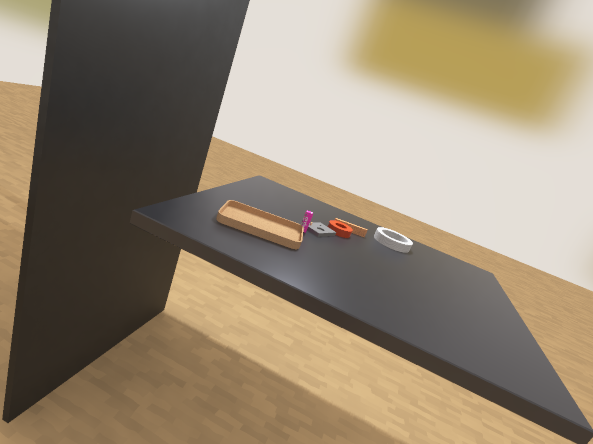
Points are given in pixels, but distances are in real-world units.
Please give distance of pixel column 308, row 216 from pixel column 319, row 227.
7.2 cm
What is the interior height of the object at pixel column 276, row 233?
1.4 cm
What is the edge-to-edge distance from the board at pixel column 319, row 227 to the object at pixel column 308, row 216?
1.3 cm
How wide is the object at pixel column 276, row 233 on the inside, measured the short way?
11.5 cm
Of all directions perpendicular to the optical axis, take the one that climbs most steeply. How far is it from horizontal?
73 degrees
